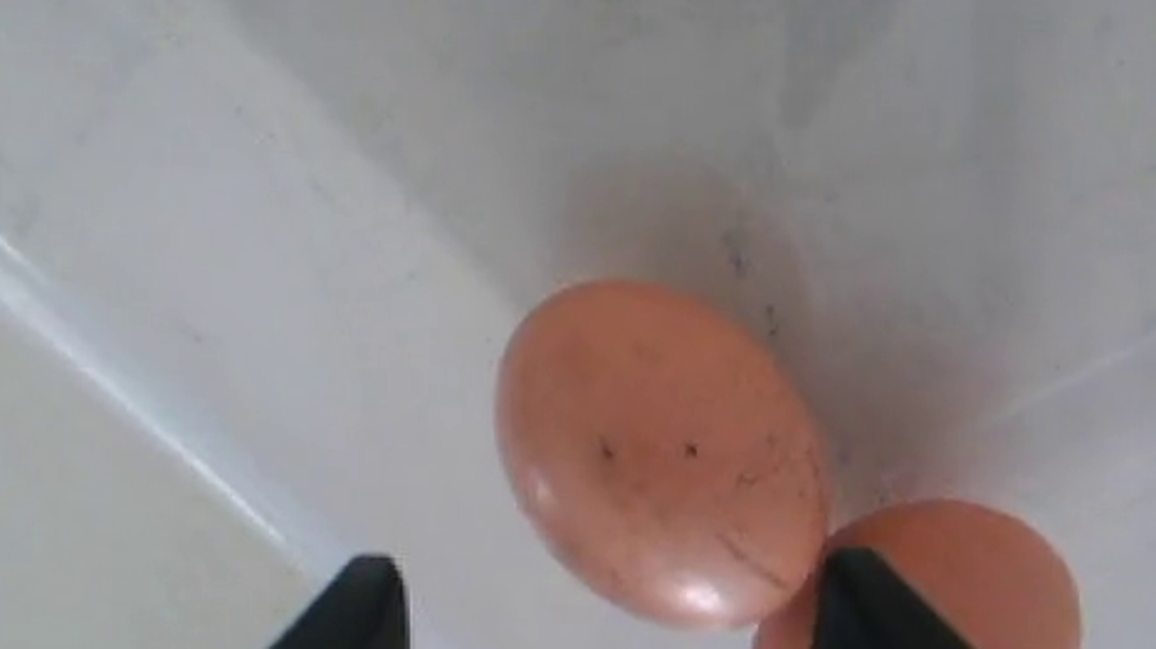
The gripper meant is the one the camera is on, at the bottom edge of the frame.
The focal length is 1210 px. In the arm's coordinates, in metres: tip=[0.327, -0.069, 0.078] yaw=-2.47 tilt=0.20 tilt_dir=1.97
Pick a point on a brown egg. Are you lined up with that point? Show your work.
Brown egg: at (660, 447)
Going straight down, the gripper lands at: (632, 397)
Offset right in the image ≈ 0.004 m
Offset up in the image ≈ -0.005 m
Image right, in the arm's axes = (cos(yaw), sin(yaw)) = (cos(-2.47), sin(-2.47)) = (-0.783, -0.622)
Image up, in the arm's axes = (-sin(yaw), cos(yaw)) = (0.622, -0.783)
Move = offset right × image right + offset up × image up = 0.004 × (-0.783, -0.622) + (-0.005) × (0.622, -0.783) = (-0.006, 0.001) m
Target = tip + move = (0.327, -0.069) + (-0.006, 0.001) = (0.321, -0.068) m
Length of the move = √((-0.006)² + 0.001²) = 0.006 m
Lined up (within 0.02 m)? 0.006 < 0.02, so yes
